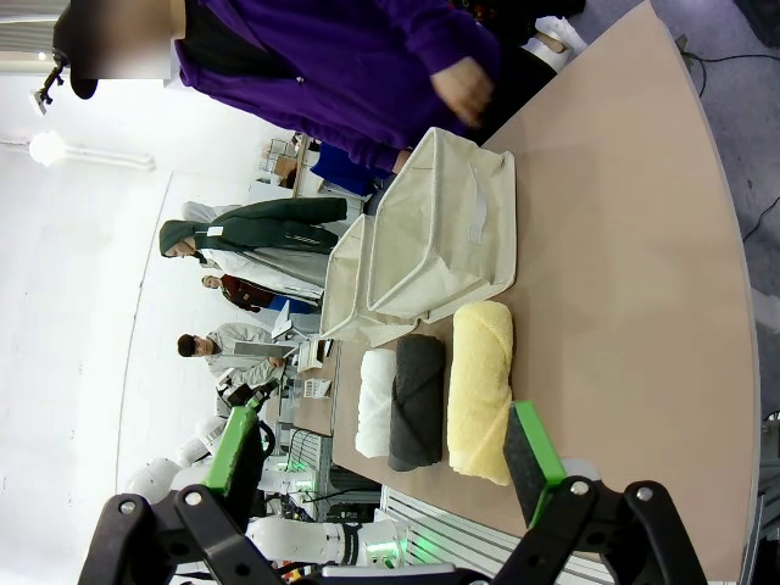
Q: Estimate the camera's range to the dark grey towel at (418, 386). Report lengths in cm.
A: 67.7
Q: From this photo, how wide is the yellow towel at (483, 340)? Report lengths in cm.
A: 7.6
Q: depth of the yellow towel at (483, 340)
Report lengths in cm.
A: 53.0
